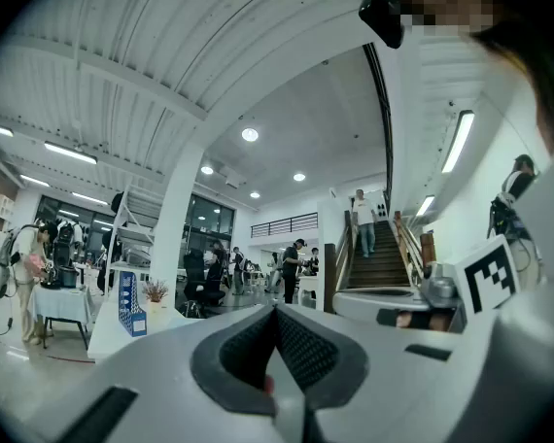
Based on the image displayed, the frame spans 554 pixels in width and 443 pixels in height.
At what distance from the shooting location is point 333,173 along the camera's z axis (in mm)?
7166

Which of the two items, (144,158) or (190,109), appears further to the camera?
(144,158)

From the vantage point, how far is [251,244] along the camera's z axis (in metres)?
8.420

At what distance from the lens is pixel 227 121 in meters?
1.595

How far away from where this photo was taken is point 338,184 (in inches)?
291.80

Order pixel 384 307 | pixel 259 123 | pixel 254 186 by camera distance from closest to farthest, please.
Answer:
pixel 384 307, pixel 259 123, pixel 254 186

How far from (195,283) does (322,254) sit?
2.002 metres

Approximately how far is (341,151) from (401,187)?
159.10 inches

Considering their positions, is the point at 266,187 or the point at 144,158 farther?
the point at 266,187

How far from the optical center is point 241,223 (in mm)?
8716

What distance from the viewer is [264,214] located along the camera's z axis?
8.884 m

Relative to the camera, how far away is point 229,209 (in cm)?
879.1

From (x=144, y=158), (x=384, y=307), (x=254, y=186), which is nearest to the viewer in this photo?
(x=384, y=307)

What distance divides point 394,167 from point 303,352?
3414 millimetres

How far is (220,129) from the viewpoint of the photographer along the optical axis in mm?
1656

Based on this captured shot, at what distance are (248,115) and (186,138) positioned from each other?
3.646 m

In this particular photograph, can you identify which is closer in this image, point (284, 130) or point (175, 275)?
point (175, 275)

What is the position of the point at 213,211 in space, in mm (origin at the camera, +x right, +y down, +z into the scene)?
(-3581, -607, 7867)

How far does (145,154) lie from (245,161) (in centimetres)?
507.8

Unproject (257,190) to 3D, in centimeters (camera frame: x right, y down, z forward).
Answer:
(-119.0, -185.5, 871.8)

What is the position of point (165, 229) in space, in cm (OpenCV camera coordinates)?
(-116.2, 7.1, 130.8)

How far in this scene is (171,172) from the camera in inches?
103.94

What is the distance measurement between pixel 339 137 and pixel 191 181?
19.245ft
